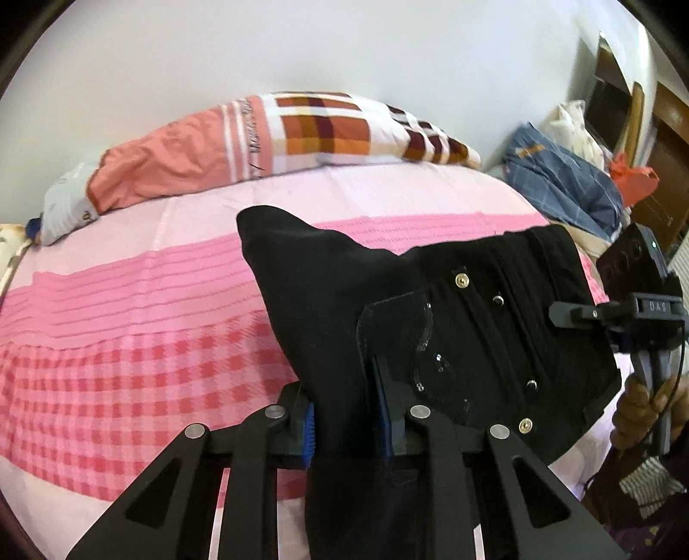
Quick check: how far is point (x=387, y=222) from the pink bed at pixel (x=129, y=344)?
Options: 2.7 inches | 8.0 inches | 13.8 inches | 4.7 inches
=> 13.8 inches
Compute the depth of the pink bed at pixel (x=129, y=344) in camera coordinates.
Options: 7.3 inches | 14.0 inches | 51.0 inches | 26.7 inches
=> 7.3 inches
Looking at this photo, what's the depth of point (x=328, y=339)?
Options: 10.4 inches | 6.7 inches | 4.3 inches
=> 4.3 inches
